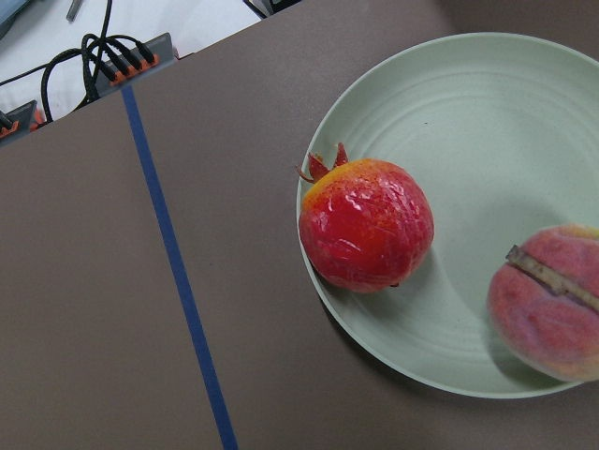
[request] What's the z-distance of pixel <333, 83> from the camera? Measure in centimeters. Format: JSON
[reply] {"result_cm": 33.4}
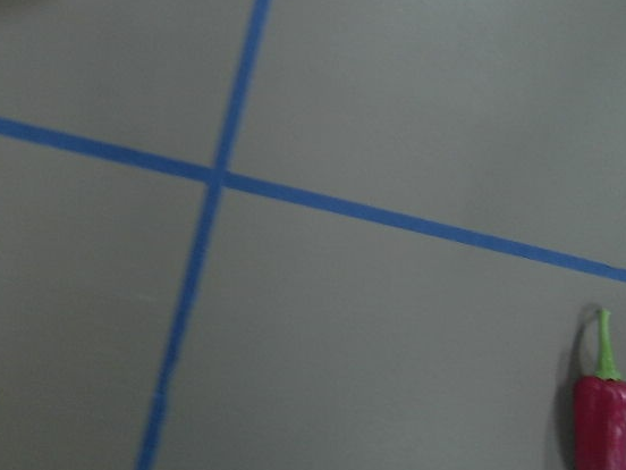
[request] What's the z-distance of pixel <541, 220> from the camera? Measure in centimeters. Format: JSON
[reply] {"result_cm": 38.2}
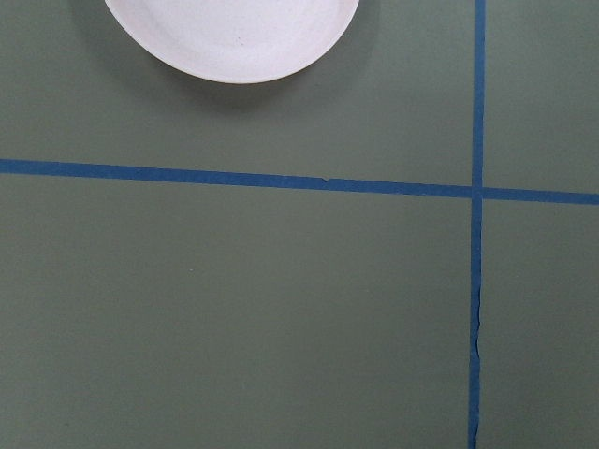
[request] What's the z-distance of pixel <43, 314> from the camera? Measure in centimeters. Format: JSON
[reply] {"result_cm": 31.4}
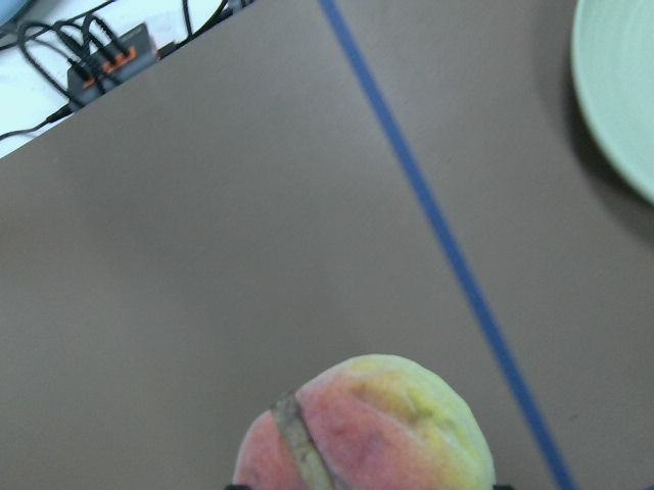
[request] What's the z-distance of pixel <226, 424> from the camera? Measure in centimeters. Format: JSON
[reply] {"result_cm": 31.9}
